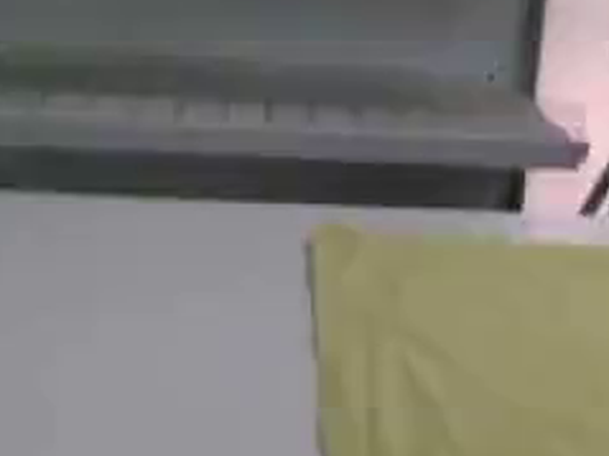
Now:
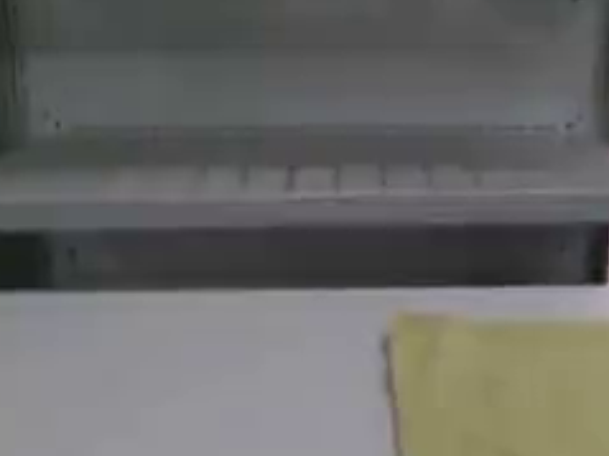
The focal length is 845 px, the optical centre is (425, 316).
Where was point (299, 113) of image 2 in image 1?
[233, 49]
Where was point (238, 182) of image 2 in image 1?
[174, 111]
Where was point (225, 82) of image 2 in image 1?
[161, 14]
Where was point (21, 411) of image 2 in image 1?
[1, 284]
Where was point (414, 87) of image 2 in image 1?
[345, 31]
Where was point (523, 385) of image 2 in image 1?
[423, 284]
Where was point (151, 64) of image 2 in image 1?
out of view
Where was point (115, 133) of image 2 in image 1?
[50, 57]
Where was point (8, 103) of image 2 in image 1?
out of view
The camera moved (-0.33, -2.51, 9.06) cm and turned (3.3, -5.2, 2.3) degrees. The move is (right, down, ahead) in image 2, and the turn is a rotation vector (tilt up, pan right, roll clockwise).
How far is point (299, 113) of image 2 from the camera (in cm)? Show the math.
Match in image 1: (233, 49)
Lens distortion: small
Without the rotation = (233, 49) rotated by (-3.3, 5.2, -2.3) degrees = (305, 112)
Disparity in x = 305 - 299 = 6 px, too small to triangulate
Depth: about 129.4 cm
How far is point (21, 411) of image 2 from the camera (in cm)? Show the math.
Match in image 1: (1, 284)
Lens distortion: small
Without the rotation = (1, 284) rotated by (-3.3, 5.2, -2.3) degrees = (93, 348)
Disparity in x = 93 - 21 = 72 px
Pixels from centre = 93 - 425 = -332 px
Depth = (focal length * move right - pixels from centre * move ahead) / disparity = (845 * (-0.33) - (-332) * 9.06) / 72 = (-278.85 - (-3007.92)) / 72 = 2729.07 / 72 = 37.9 cm
